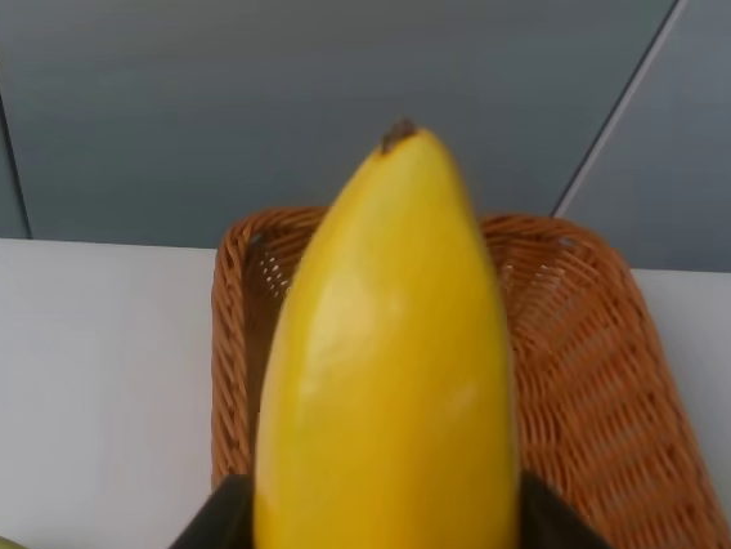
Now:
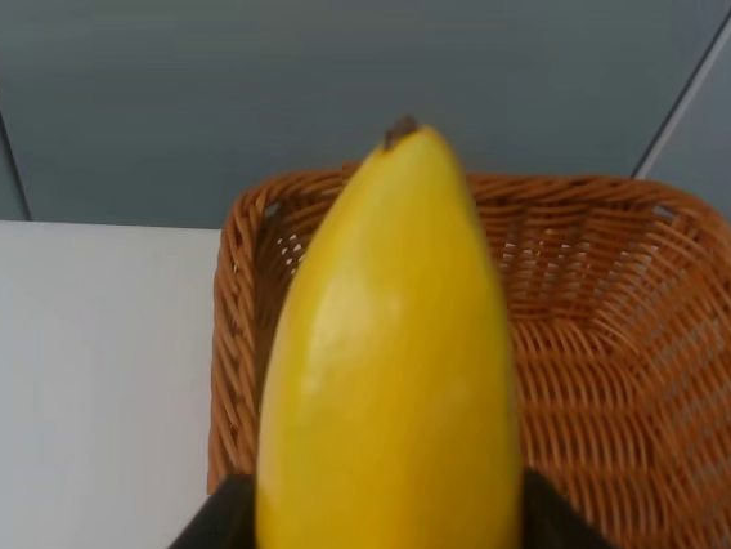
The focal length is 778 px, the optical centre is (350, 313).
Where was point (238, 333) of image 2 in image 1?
[232, 336]
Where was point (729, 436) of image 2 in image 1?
[615, 418]
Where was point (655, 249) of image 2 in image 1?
[562, 272]
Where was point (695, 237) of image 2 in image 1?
[593, 264]
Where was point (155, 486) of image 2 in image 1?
[159, 462]
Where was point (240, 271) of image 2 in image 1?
[231, 287]
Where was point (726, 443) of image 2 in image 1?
[613, 424]
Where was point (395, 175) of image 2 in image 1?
moved
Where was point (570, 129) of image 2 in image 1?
[504, 166]
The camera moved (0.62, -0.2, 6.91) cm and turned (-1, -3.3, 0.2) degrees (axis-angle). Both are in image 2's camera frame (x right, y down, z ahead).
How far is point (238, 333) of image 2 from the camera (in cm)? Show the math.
Same point in image 1: (232, 336)
Lens distortion: small
Without the rotation = (232, 336) rotated by (1, 3.3, -0.2) degrees = (278, 323)
Parallax in x = 278 - 238 = 40 px
Pixels from centre = 278 - 350 = -72 px
Depth = (focal length * move right - pixels from centre * move ahead) / parallax = (778 * 0.62 - (-72) * 6.91) / 40 = (482.36 - (-497.52)) / 40 = 979.88 / 40 = 24.5 cm
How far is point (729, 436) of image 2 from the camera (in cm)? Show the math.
Same point in image 1: (615, 418)
Lens distortion: small
Without the rotation = (615, 418) rotated by (1, 3.3, -0.2) degrees = (666, 405)
Parallax in x = 666 - 729 = -63 px
Pixels from centre = 666 - 350 = 316 px
Depth = (focal length * move right - pixels from centre * move ahead) / parallax = (778 * 0.62 - 316 * 6.91) / (-63) = (482.36 - 2183.56) / (-63) = -1701.2 / (-63) = 27.0 cm
